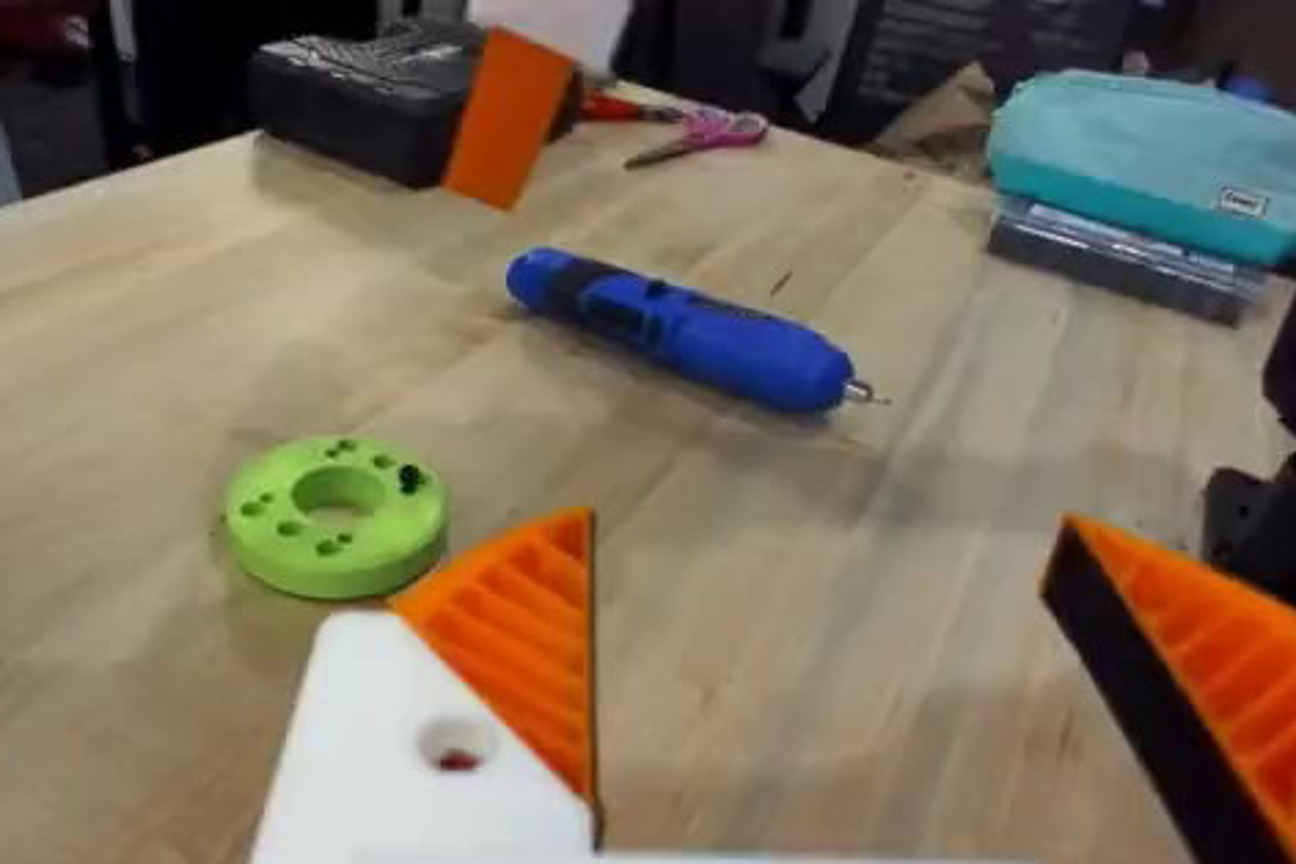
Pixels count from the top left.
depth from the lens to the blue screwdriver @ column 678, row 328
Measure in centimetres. 54.0
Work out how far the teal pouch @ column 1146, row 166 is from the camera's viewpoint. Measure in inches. 29.1
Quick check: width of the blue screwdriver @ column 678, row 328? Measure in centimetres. 4.4
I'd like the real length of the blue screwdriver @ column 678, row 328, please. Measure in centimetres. 21.8
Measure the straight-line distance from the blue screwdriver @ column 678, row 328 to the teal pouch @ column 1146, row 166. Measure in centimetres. 44.3
